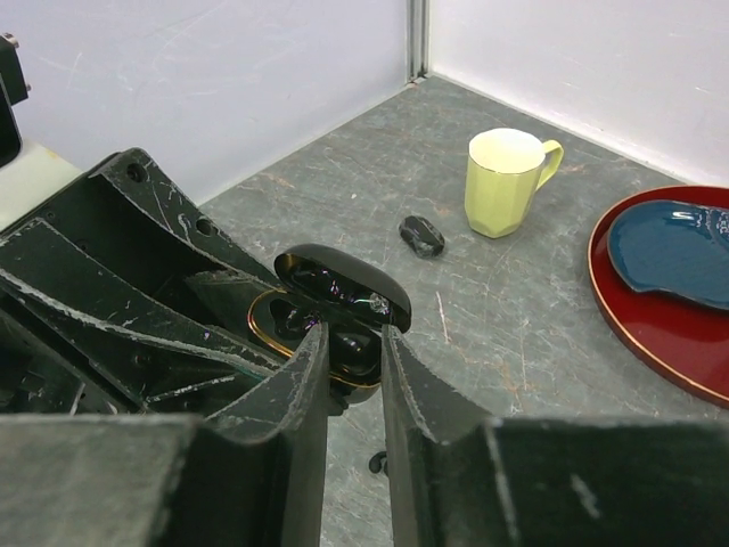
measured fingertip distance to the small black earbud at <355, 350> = 0.6 cm
